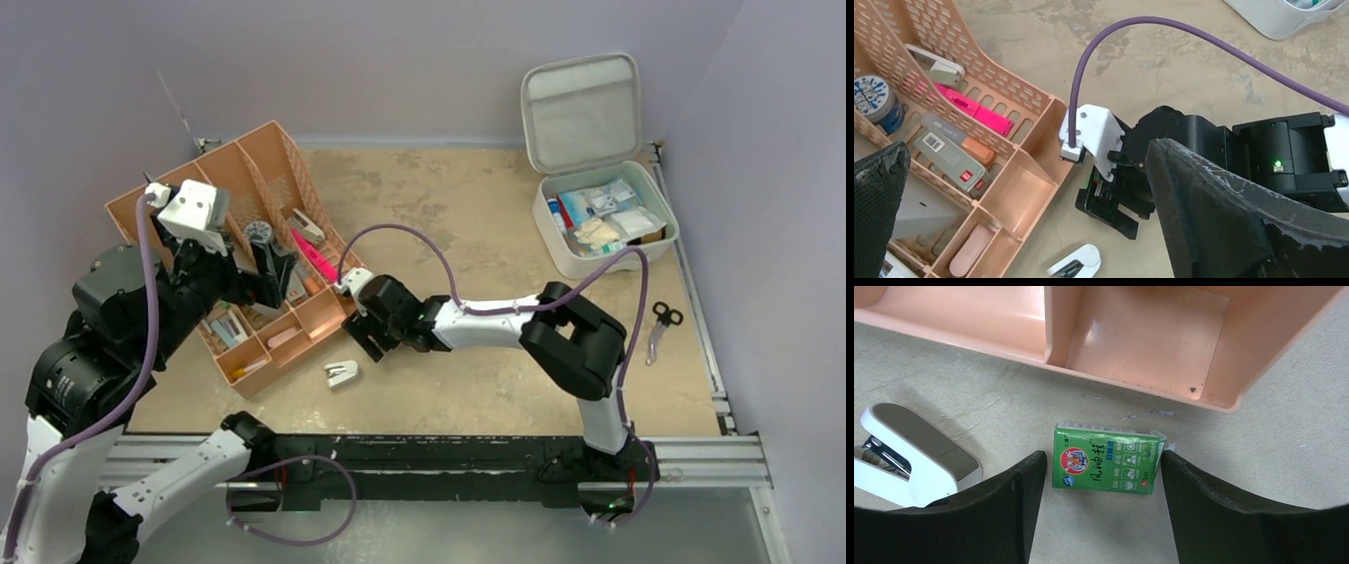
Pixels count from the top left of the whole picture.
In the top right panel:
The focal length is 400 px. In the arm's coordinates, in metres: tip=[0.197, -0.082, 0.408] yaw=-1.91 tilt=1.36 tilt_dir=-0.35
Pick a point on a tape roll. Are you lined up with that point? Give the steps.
Tape roll: pixel (871, 97)
Going straight down, the gripper lands at: (1030, 261)
Gap right in the image ≈ -0.210 m
Gap up in the image ≈ 0.183 m
Image right, in the arm's axes = (cos(yaw), sin(yaw)) = (cos(-1.91), sin(-1.91)) = (-0.333, -0.943)
Image up, in the arm's axes = (-sin(yaw), cos(yaw)) = (0.943, -0.333)
Move = gap right × image right + gap up × image up = -0.210 × (-0.333, -0.943) + 0.183 × (0.943, -0.333) = (0.242, 0.137) m
Target = tip + move = (0.197, -0.082) + (0.242, 0.137) = (0.439, 0.055) m
Length of the move = √(0.242² + 0.137²) = 0.278 m
Lined up (within 0.02 m)? 0.278 ≥ 0.02, so no
